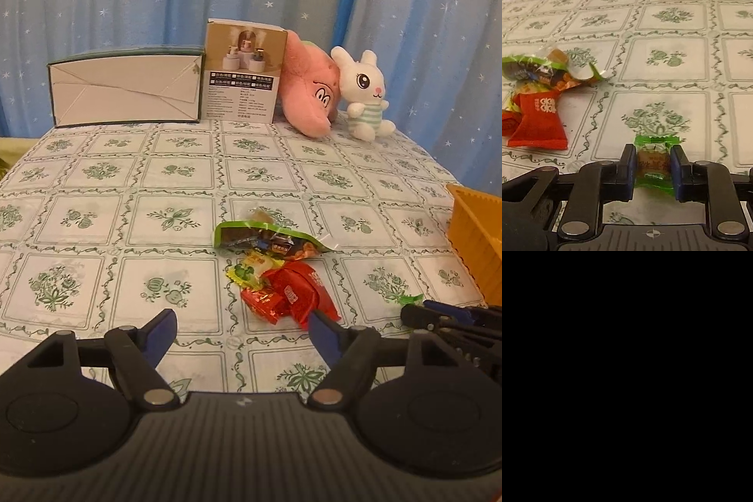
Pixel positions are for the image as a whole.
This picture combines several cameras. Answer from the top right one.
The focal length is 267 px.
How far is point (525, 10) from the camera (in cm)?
43.3
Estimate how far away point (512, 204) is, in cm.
6.2
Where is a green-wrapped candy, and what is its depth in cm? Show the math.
Location: (655, 163)
Edges: (649, 187), (658, 136)
Span in the image = sqrt((658 - 649)^2 + (187 - 136)^2) = 52 px
Real span ≈ 2.8 cm
Depth = focal length * real span / span in the image = 267 * 2.8 / 52 = 14.4 cm
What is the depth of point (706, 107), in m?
0.21
